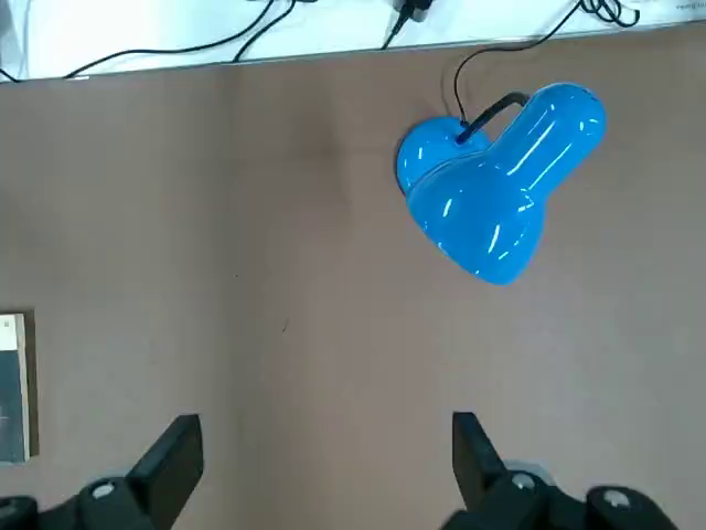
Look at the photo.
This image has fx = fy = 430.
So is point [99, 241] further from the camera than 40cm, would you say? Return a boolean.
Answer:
true
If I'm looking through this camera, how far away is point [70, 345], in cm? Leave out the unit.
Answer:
60.8
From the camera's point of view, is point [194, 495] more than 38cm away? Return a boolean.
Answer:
true
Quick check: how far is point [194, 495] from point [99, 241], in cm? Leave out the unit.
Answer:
39.0
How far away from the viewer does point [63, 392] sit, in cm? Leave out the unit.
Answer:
60.8
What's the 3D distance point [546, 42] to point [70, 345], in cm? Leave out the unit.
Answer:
81.3
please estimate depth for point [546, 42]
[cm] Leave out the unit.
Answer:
61.2
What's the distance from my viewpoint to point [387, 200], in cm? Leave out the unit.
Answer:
61.2
